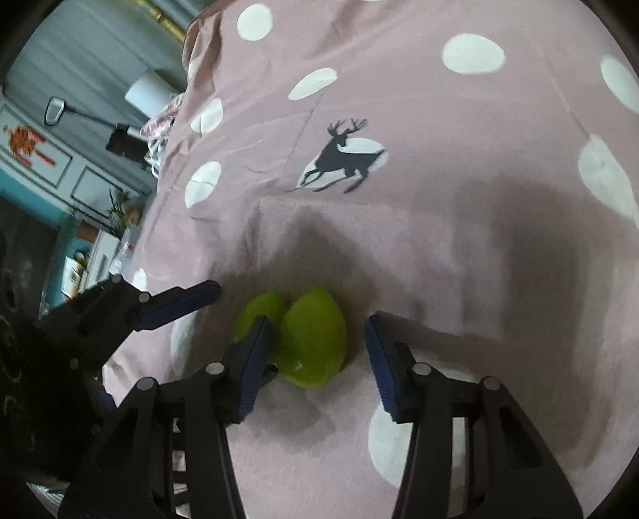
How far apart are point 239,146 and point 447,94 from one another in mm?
242

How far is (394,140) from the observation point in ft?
0.531

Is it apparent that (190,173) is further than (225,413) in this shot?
Yes

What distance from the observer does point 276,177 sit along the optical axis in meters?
0.208

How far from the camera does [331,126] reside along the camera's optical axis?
203mm

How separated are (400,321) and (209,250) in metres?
0.164

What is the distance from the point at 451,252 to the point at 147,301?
0.162 m

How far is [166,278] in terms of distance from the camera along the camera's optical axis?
0.245m

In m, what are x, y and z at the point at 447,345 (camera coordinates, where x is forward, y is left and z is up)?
(0.099, -0.059, -0.040)

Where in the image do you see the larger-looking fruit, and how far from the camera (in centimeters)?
[314,339], 10.8 centimeters

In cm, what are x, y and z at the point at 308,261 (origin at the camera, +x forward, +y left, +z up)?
(14.2, 0.7, 0.0)

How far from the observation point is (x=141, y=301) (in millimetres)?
111

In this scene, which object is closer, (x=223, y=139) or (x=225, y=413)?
(x=225, y=413)

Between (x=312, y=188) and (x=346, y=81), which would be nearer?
(x=312, y=188)

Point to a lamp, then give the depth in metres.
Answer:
(148, 94), 0.613 metres

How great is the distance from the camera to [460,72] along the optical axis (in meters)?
0.152

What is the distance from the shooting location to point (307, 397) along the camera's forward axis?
5.03 inches

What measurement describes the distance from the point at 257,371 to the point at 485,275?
10.8 cm

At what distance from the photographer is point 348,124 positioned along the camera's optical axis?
193mm
